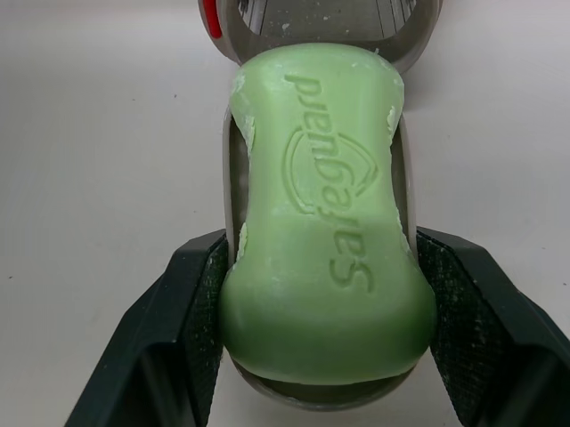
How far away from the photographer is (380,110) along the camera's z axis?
9.0 centimetres

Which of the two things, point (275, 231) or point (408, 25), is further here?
point (408, 25)

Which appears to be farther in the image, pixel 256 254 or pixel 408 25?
pixel 408 25

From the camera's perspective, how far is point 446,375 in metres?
0.075

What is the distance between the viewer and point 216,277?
0.080 meters

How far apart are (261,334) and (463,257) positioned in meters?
0.045

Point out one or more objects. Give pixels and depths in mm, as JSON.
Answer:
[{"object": "grey tray", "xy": [312, 402], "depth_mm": 76}]

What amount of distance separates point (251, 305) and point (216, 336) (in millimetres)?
14

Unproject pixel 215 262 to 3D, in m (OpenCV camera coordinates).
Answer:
(-0.016, 0.011, 0.079)

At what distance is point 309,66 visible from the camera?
88 millimetres

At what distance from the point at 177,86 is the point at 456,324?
0.391 ft

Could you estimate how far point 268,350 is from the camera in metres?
0.071

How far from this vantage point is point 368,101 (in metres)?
0.088

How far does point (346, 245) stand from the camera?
0.073 m

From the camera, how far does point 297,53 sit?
0.292 feet

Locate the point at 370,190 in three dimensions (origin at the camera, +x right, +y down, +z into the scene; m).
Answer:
(0.019, -0.005, 0.079)
